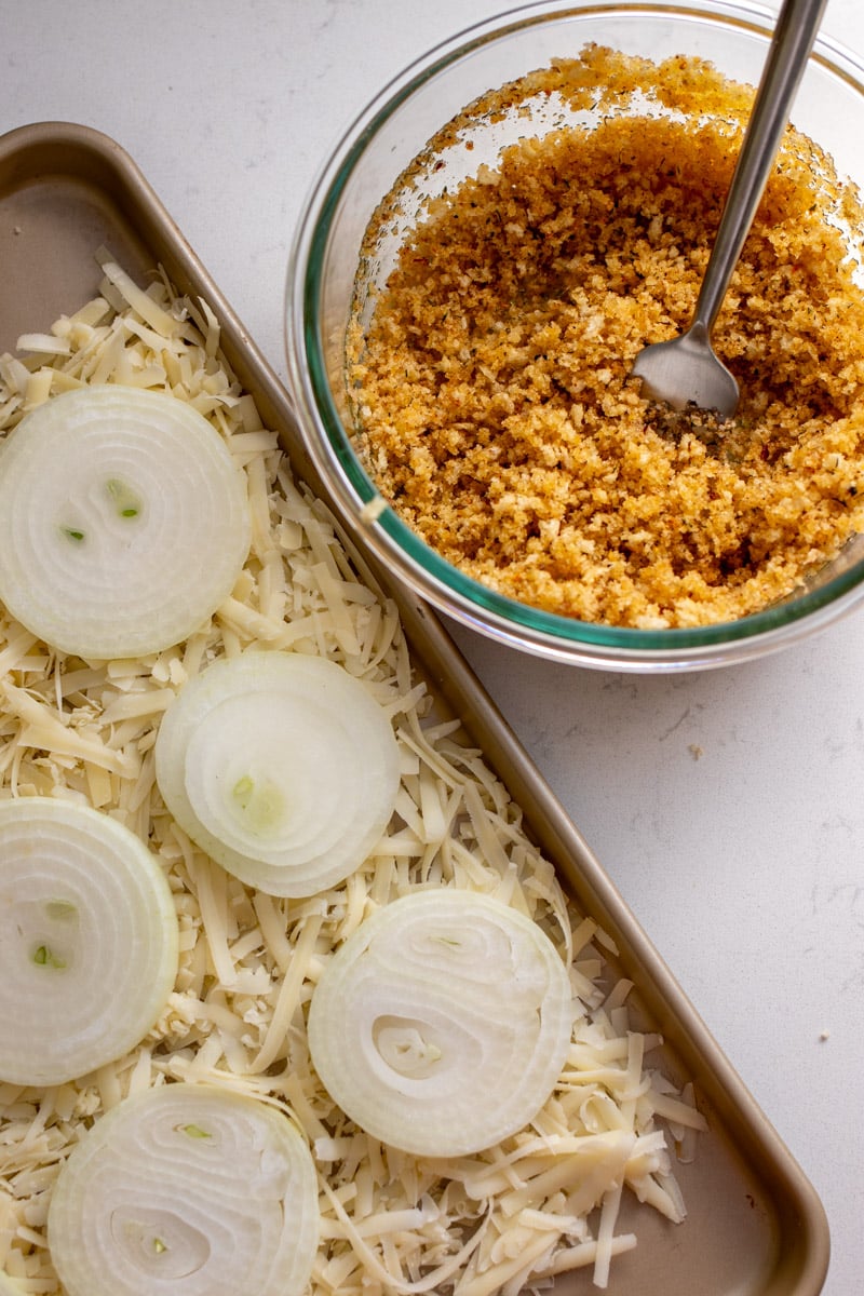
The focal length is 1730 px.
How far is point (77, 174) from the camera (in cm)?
53.7
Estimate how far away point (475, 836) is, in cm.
51.6
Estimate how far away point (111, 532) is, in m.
0.52
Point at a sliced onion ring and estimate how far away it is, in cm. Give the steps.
Pixel: (441, 1023)
Opposite edges: (365, 1129), (521, 914)
Size in pixels = √((521 − 365)² + (1129 − 914)²) = 266 px
Actual size ≈ 7.7 cm
Depth = focal length × actual size ÷ size in pixels = 1730 × 7.7 ÷ 266 = 50.1 cm
